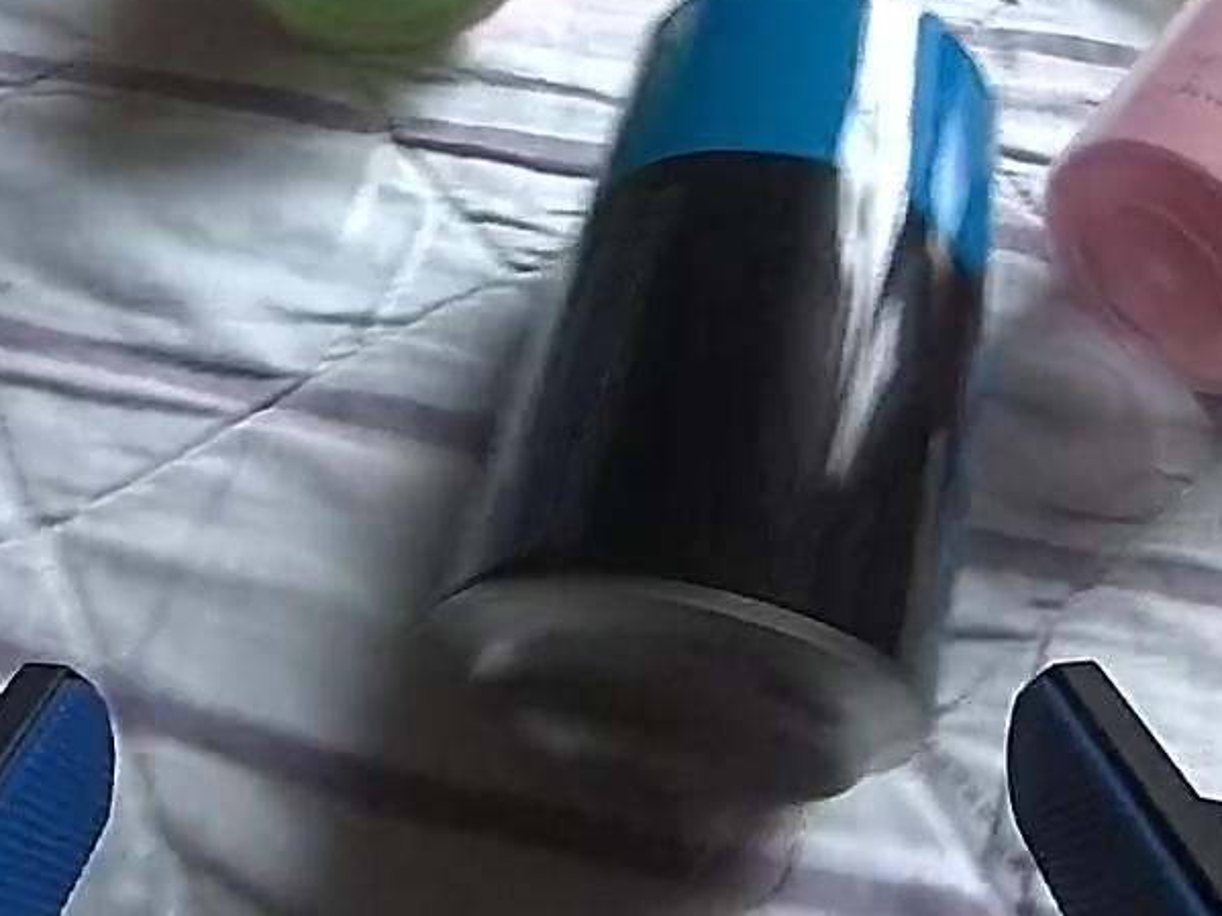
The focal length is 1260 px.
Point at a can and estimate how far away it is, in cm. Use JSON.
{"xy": [698, 588], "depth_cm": 13.0}
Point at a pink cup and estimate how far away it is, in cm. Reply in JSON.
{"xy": [1196, 211], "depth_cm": 17.9}
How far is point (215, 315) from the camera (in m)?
0.22
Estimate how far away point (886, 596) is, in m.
0.14
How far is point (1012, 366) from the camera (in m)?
0.21
